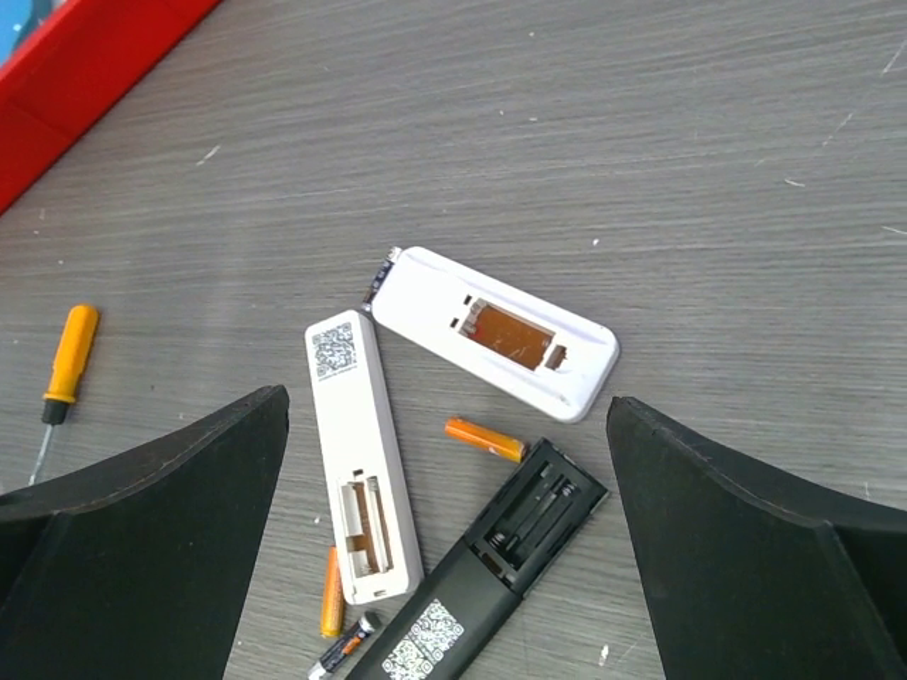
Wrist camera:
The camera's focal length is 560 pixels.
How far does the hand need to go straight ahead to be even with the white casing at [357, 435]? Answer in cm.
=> 6.2 centimeters
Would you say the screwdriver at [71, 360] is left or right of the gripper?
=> Left
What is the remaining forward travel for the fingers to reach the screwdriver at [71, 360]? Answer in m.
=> 0.157 meters
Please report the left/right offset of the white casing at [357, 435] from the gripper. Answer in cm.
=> 4.7 centimeters to the left
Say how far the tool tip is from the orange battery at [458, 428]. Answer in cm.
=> 13.0 centimeters
